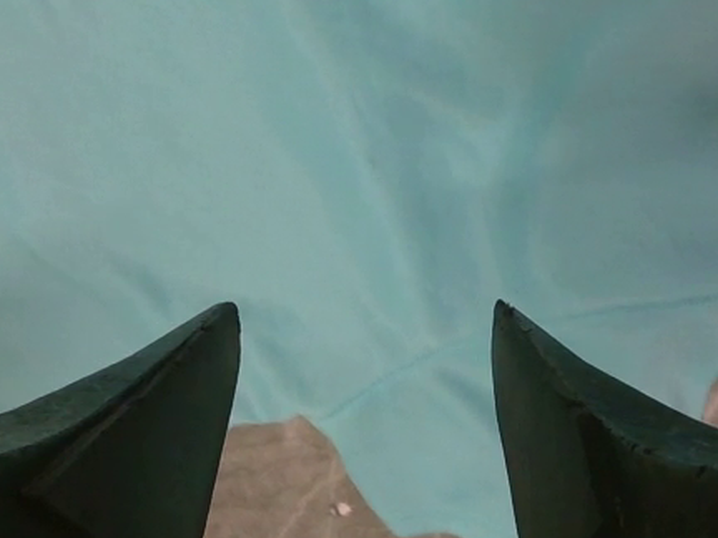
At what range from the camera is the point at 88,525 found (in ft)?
0.260

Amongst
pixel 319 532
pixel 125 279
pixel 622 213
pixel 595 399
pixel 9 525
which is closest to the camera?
pixel 9 525

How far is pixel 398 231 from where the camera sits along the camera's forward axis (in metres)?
0.248

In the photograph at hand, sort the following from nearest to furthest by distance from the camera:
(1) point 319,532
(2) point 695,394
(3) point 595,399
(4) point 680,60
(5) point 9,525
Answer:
(5) point 9,525 < (3) point 595,399 < (4) point 680,60 < (2) point 695,394 < (1) point 319,532

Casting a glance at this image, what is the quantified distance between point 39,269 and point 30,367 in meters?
0.055

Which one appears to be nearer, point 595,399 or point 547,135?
point 595,399

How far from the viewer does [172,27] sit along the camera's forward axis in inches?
9.26

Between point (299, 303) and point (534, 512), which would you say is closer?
point (534, 512)

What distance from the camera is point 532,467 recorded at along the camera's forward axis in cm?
10.9

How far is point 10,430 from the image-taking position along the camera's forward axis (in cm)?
8.2

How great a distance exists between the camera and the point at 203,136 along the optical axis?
0.820 feet

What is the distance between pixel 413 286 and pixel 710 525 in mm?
207

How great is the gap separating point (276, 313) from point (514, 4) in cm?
15.1

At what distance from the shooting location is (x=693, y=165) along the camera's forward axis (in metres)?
0.215

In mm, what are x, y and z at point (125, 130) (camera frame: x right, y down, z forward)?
(-91, -54, 256)

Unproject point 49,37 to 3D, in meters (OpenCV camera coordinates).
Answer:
(-0.117, -0.088, 0.247)

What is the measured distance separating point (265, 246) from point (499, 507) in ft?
0.509

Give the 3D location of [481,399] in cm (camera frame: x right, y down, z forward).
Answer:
(5.1, 5.4, 27.1)

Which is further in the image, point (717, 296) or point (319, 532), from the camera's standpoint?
point (319, 532)

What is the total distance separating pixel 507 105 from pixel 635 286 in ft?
0.270

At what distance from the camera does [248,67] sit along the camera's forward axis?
0.235m

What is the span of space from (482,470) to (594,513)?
0.219 m

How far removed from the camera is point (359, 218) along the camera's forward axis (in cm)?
24.9
